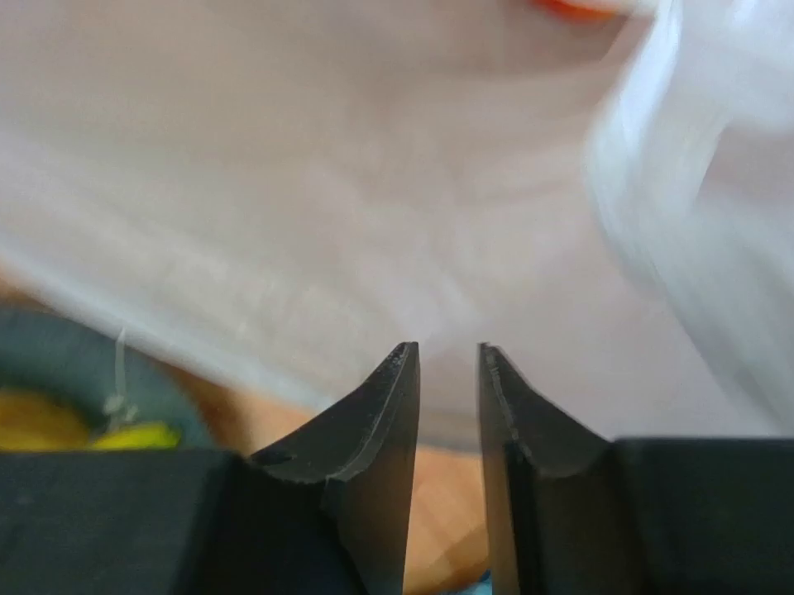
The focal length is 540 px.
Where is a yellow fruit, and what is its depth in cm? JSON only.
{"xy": [152, 435], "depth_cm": 24.9}
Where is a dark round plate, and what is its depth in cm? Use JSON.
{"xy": [5, 345], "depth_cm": 24.1}
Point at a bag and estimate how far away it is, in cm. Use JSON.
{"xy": [788, 143], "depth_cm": 25.2}
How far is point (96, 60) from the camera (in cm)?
25.0
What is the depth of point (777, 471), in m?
0.033
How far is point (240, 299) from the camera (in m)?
0.269
